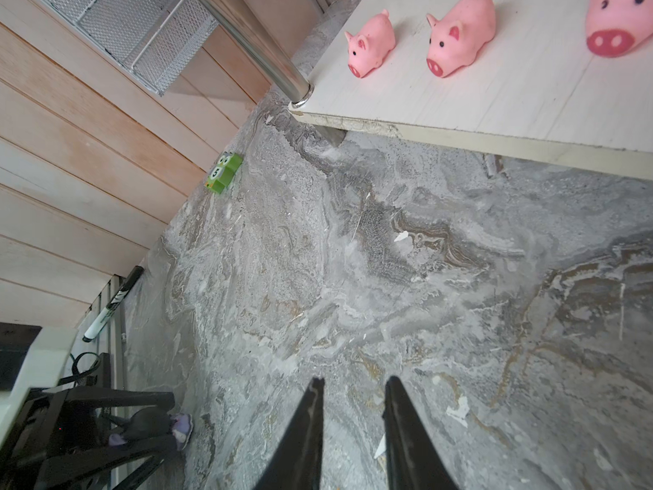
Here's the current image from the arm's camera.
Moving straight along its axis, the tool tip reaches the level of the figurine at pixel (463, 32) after 140 mm.
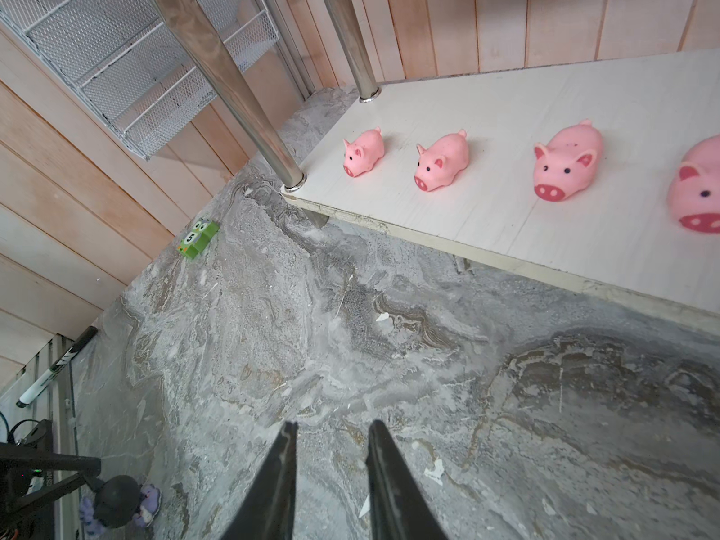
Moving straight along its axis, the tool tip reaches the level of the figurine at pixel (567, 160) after 126 mm.
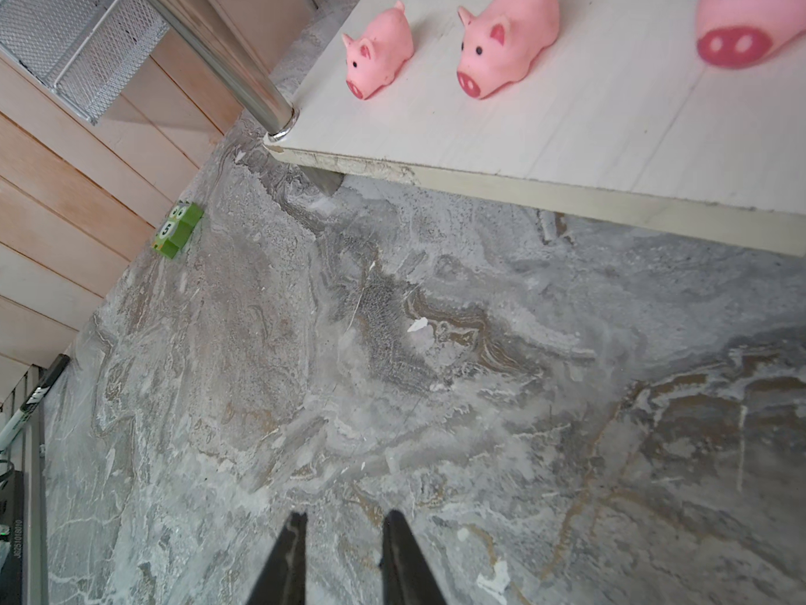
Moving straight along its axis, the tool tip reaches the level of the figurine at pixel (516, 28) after 132 mm.
